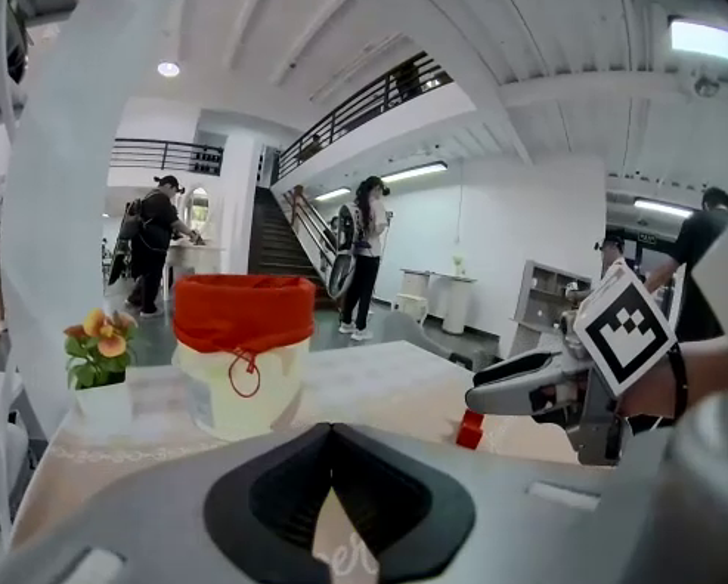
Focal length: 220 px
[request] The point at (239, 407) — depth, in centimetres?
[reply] about 20 centimetres
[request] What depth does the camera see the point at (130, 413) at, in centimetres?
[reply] about 16 centimetres
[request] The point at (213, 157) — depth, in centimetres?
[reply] about 440 centimetres
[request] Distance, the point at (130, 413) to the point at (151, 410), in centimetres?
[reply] about 4 centimetres
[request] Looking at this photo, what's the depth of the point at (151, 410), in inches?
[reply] about 8 inches
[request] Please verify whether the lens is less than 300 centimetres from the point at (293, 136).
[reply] no
